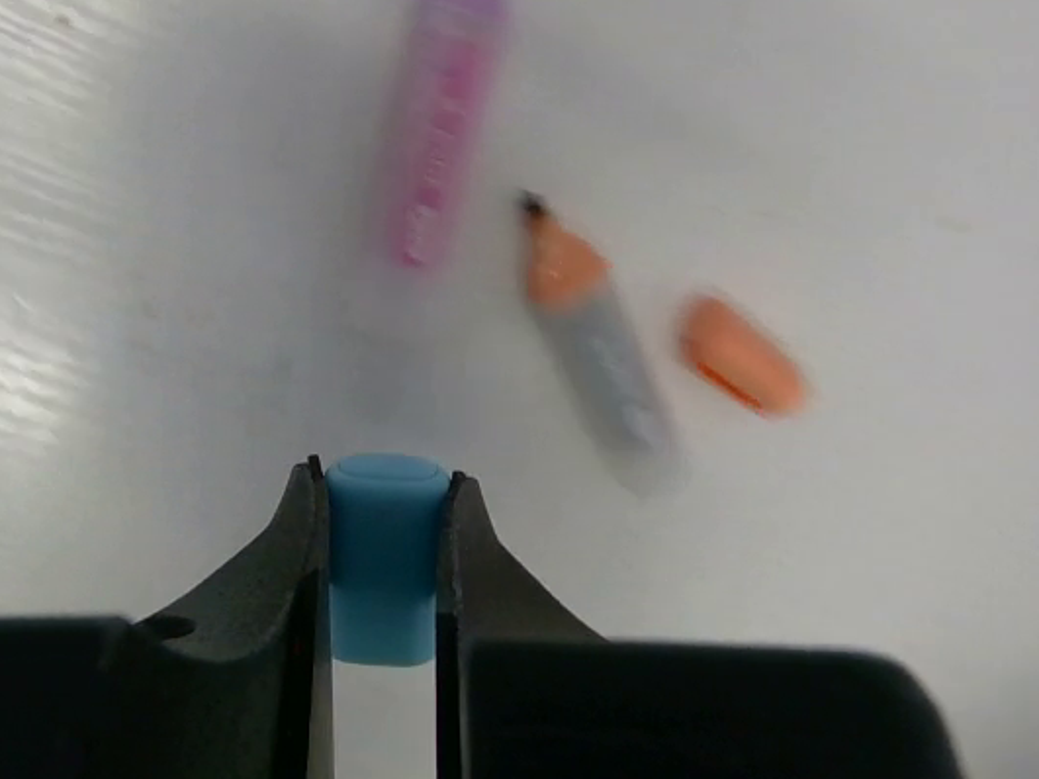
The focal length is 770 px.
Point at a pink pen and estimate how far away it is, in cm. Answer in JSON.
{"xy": [462, 12], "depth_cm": 17.5}
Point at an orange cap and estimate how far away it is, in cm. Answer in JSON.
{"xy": [728, 353], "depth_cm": 21.9}
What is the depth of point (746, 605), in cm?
28.6
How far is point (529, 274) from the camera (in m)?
0.210
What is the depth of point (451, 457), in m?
0.225
